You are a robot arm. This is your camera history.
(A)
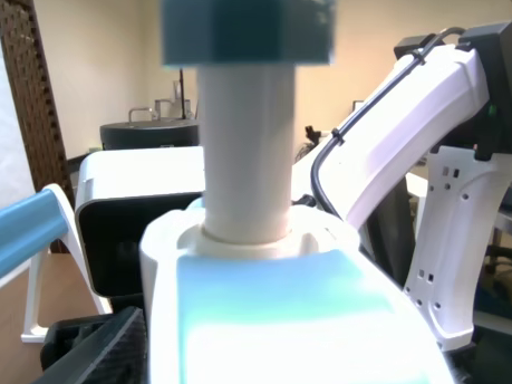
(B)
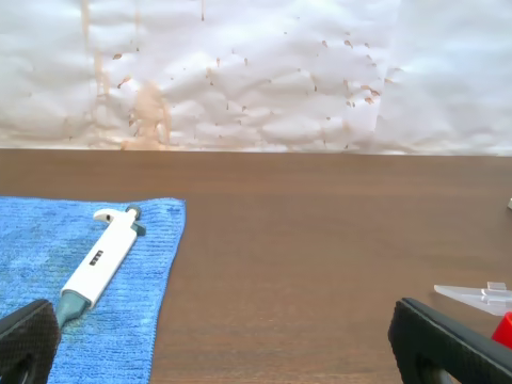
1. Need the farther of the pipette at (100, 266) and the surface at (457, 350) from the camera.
The pipette at (100, 266).
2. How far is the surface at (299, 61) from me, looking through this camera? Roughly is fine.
~0.57 meters.
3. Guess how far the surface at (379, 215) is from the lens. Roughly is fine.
~0.47 meters.
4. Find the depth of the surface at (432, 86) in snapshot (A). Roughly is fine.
~0.28 meters.
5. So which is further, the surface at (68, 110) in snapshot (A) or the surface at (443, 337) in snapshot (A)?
The surface at (68, 110) in snapshot (A).
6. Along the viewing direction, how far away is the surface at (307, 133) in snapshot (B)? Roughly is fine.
~0.63 meters.
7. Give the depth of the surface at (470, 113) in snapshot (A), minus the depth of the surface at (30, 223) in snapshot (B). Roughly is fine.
-0.09 meters.
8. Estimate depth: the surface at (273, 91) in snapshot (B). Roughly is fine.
~0.59 meters.
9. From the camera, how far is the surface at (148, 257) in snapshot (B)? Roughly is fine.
~0.36 meters.
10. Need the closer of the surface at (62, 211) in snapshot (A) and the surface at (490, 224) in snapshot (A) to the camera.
The surface at (490, 224) in snapshot (A).
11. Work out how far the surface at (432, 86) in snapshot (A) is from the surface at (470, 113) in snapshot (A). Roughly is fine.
~0.04 meters.
